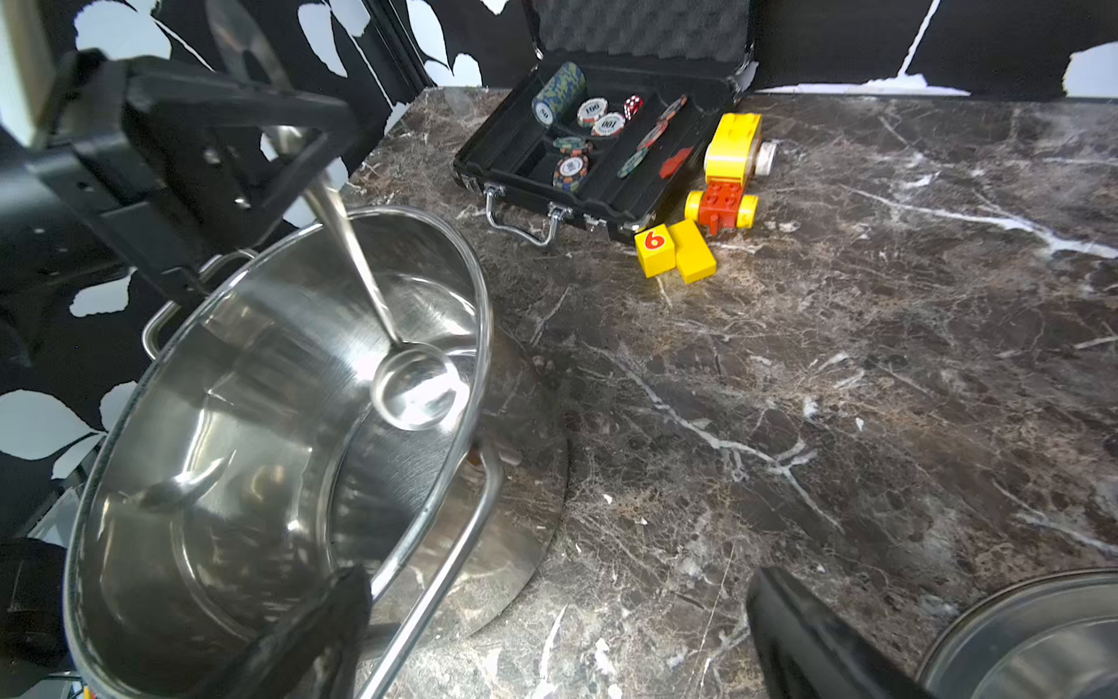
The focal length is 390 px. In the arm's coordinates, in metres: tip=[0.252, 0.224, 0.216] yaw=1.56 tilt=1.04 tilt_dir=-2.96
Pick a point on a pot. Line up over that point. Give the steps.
Pot: at (254, 486)
Where the gripper would land: (652, 605)
Gap right in the image ≈ -0.284 m
Gap up in the image ≈ 0.072 m
Image right, in the arm's axes = (cos(yaw), sin(yaw)) = (cos(1.56), sin(1.56)) = (0.011, 1.000)
Image up, in the arm's axes = (-sin(yaw), cos(yaw)) = (-1.000, 0.011)
Move = gap right × image right + gap up × image up = -0.284 × (0.011, 1.000) + 0.072 × (-1.000, 0.011) = (-0.075, -0.283) m
Goal = tip + move = (0.252, 0.224) + (-0.075, -0.283) = (0.177, -0.059) m
Distance to move = √((-0.075)² + (-0.283)²) = 0.293 m
Lined up before the move (within 0.02 m)? 0.293 ≥ 0.02, so no
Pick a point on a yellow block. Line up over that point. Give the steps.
Yellow block: at (696, 265)
Where the gripper would land: (652, 605)
Gap right in the image ≈ 0.071 m
Gap up in the image ≈ 0.245 m
Image right, in the arm's axes = (cos(yaw), sin(yaw)) = (cos(1.56), sin(1.56)) = (0.011, 1.000)
Image up, in the arm's axes = (-sin(yaw), cos(yaw)) = (-1.000, 0.011)
Move = gap right × image right + gap up × image up = 0.071 × (0.011, 1.000) + 0.245 × (-1.000, 0.011) = (-0.244, 0.074) m
Goal = tip + move = (0.252, 0.224) + (-0.244, 0.074) = (0.008, 0.298) m
Distance to move = √((-0.244)² + 0.074²) = 0.255 m
Lined up before the move (within 0.02 m)? 0.255 ≥ 0.02, so no
